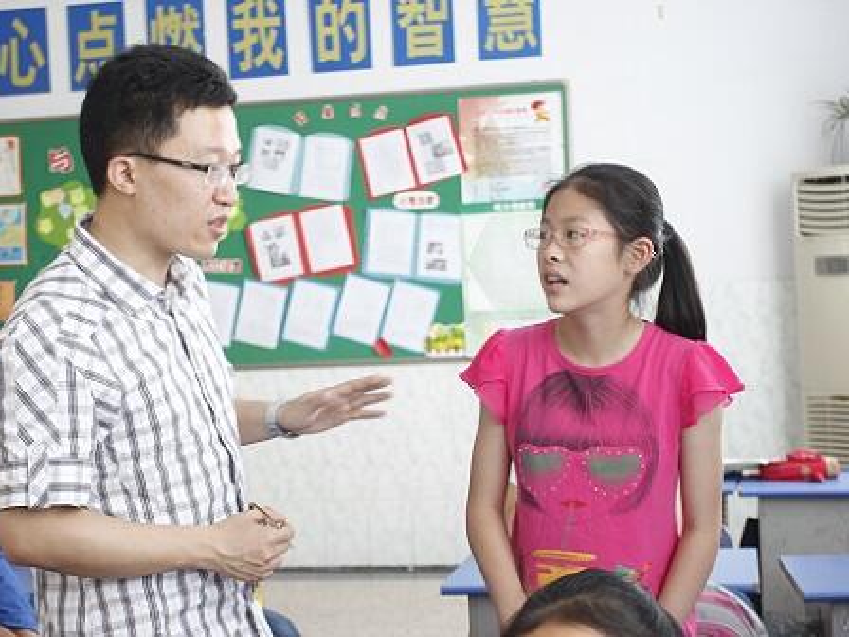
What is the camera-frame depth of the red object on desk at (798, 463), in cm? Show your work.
Opposite edges: (758, 466), (839, 469)
True span across the line of sight: about 25.2 cm
Span in pixels = sqrt((839 - 758)^2 + (469 - 466)^2) = 81 px
Focal length: about 1430 px
Depth = focal length * true span / span in pixels = 1430 * 25.2 / 81 = 444.9 cm
